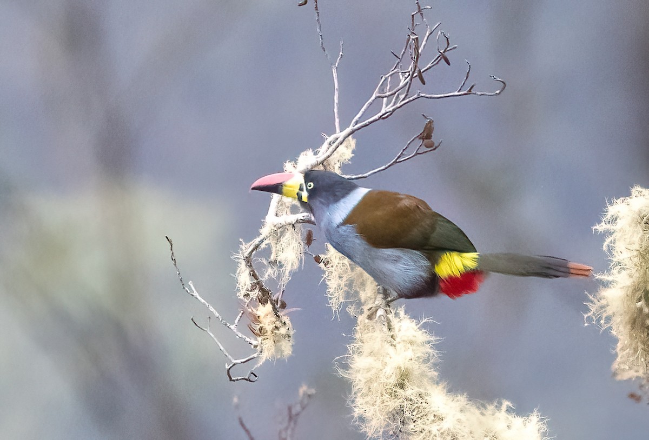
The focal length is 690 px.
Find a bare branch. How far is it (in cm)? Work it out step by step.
Location: (401, 86)
Endpoints: (299, 171), (450, 41)
Span in pixels = √((450 - 299)² + (171 - 41)²) = 199 px
Real span ≈ 27.3 cm
Distance from the camera = focal length × real span / span in pixels = 690 × 27.3 / 199 = 94.7 cm
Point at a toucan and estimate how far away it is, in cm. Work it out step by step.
Location: (403, 238)
Endpoints: (253, 183), (585, 277)
Span in pixels = √((585 - 253)² + (277 - 183)²) = 345 px
Real span ≈ 44.9 cm
Distance from the camera = focal length × real span / span in pixels = 690 × 44.9 / 345 = 89.8 cm
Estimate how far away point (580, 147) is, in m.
1.065
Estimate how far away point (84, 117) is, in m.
1.094
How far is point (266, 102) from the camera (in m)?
1.093
